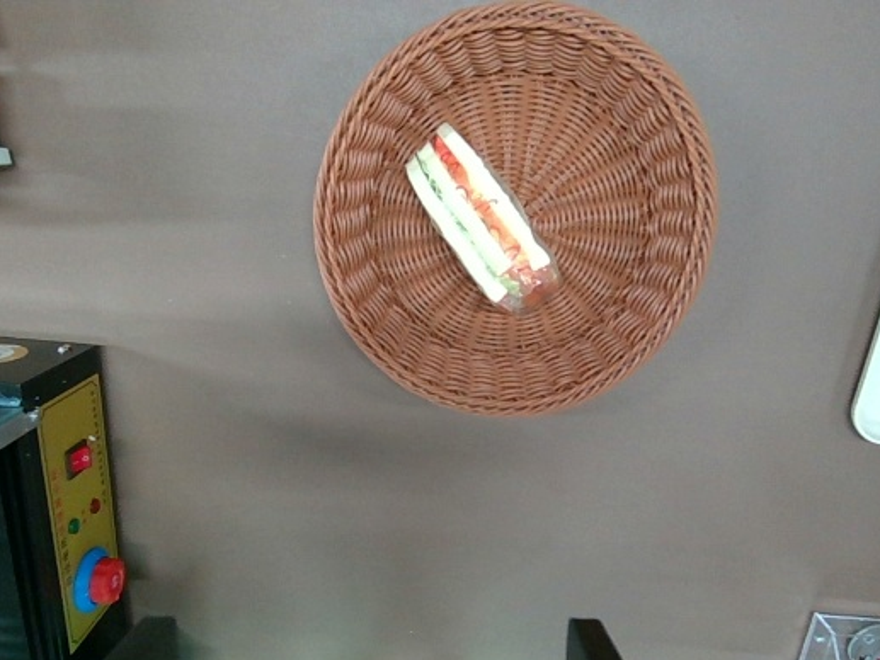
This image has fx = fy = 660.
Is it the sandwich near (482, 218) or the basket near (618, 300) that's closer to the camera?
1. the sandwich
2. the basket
1. the sandwich

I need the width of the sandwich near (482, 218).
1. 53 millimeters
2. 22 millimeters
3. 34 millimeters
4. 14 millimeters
1. 53 millimeters

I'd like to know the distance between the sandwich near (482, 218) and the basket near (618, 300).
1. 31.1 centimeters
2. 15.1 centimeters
2. 15.1 centimeters

